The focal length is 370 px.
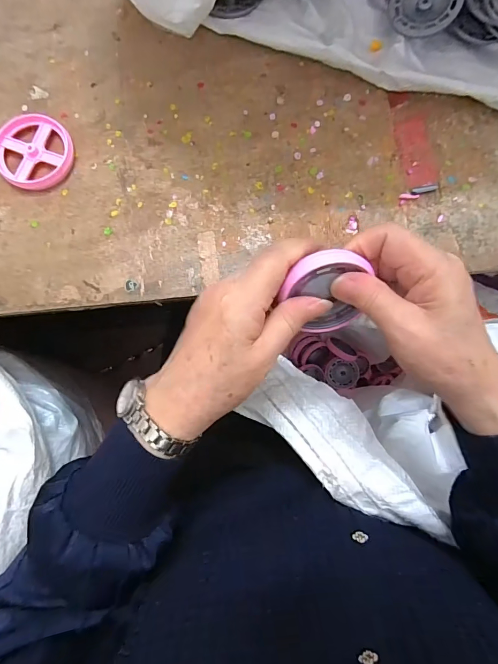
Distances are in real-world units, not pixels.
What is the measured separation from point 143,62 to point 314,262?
0.265 m

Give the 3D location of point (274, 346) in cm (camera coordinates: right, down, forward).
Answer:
(1.6, 0.9, 23.1)

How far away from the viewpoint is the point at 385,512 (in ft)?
1.057

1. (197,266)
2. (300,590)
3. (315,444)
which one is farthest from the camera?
(315,444)

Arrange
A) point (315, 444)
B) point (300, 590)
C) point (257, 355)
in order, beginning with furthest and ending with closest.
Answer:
1. point (315, 444)
2. point (300, 590)
3. point (257, 355)

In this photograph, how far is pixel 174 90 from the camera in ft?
1.096

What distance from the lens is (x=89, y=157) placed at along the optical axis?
324 millimetres

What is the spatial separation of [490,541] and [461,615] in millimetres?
52

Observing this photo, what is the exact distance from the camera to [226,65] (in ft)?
1.120

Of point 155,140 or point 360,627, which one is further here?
point 155,140

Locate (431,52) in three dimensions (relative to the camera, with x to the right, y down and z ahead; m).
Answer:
(0.166, -0.254, 0.341)

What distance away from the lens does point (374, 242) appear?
0.230 metres

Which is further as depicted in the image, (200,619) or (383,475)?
(383,475)

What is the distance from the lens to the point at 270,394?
1.231ft

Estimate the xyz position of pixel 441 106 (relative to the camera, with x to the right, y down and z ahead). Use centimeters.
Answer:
(17.4, -20.4, 34.0)

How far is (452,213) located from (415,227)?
0.113 feet

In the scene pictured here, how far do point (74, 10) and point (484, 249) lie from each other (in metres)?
0.434

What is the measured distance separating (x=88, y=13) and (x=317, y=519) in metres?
0.498

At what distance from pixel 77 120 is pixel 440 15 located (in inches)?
12.89

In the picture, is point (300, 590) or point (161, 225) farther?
point (161, 225)

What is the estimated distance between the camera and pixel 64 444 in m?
0.383

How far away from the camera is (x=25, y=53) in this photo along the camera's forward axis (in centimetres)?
33.8

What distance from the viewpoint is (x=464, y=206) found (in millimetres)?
324
